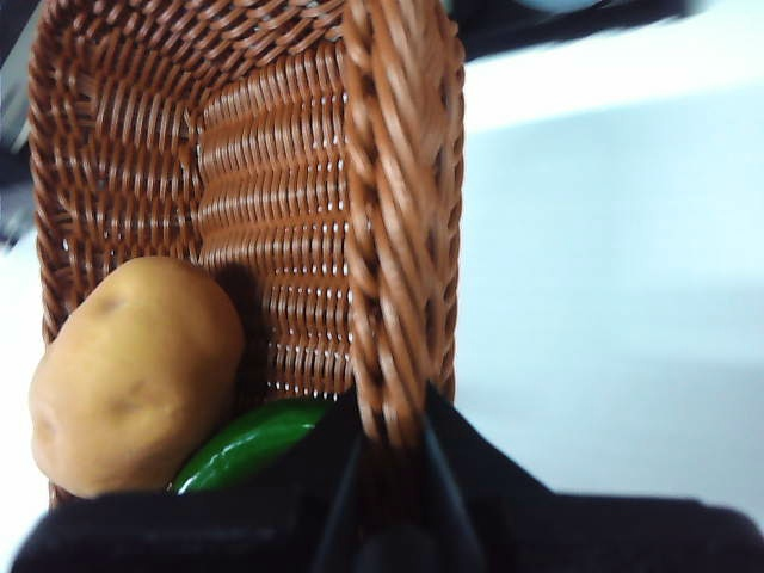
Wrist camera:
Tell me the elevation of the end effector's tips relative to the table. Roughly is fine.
21 centimeters
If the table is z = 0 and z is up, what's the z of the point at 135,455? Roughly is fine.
21 centimeters
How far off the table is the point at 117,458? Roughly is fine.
21 centimeters
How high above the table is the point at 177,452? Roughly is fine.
19 centimeters
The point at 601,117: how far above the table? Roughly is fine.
0 centimeters
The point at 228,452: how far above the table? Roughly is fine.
19 centimeters
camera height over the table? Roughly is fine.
31 centimeters
